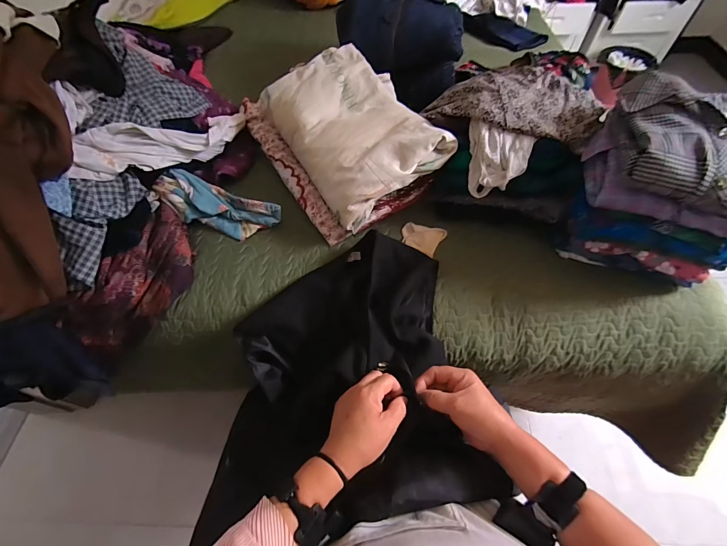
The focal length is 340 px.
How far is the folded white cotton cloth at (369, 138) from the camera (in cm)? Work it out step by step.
Edges: (307, 63), (403, 187)
Actual size ≈ 32.5 cm
Size in the image = √((403 - 307)² + (187 - 63)²) = 157 px
Distance = focal length × actual size / size in the image = 340 × 32.5 / 157 = 70.4 cm
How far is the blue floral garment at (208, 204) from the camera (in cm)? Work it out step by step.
Edges: (158, 179), (278, 223)
Actual size ≈ 25.5 cm
Size in the image = √((278 - 158)² + (223 - 179)²) = 128 px
Distance = focal length × actual size / size in the image = 340 × 25.5 / 128 = 67.7 cm
